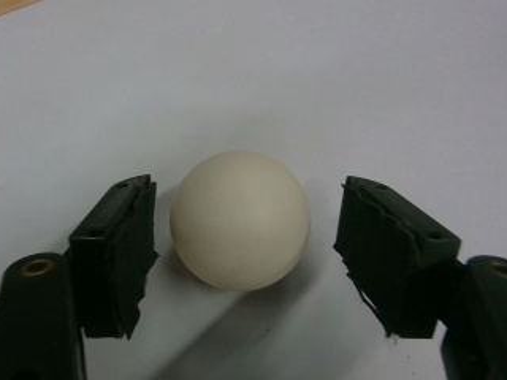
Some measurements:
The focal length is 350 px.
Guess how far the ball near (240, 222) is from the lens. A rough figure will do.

8cm

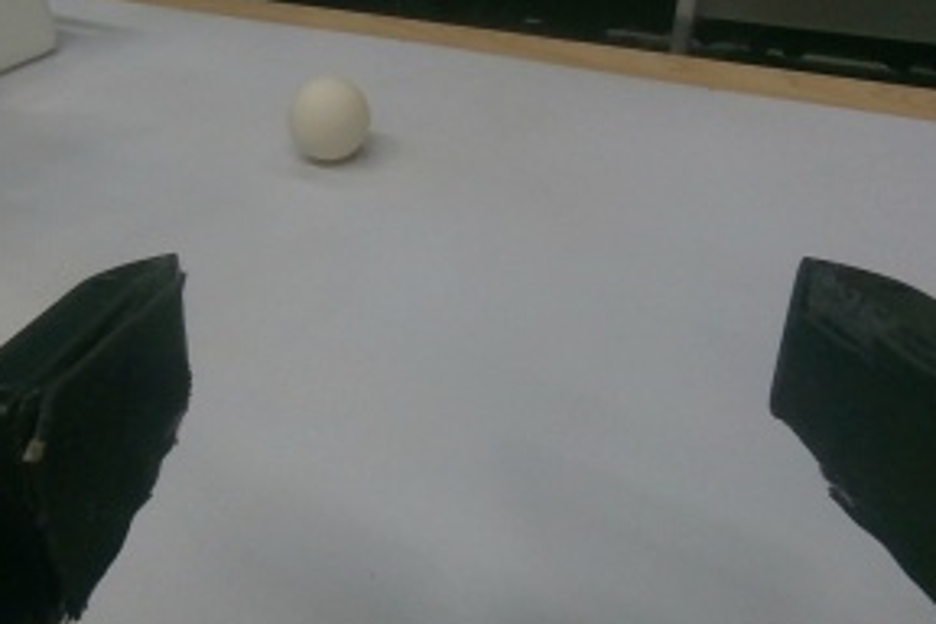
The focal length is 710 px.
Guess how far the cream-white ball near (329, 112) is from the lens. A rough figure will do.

32cm

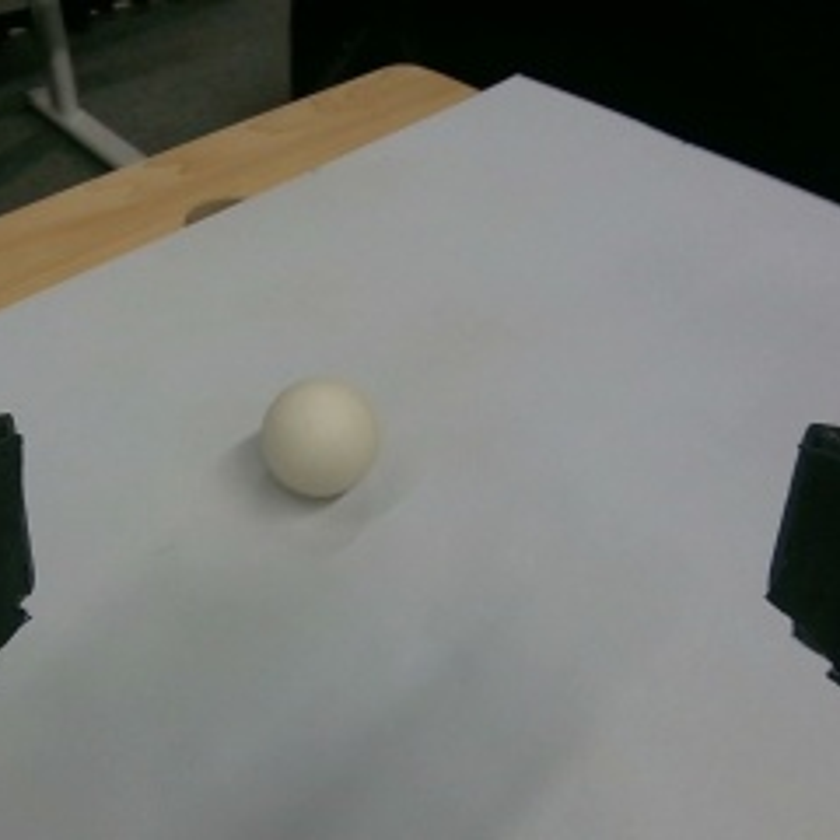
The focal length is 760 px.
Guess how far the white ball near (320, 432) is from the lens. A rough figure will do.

24cm

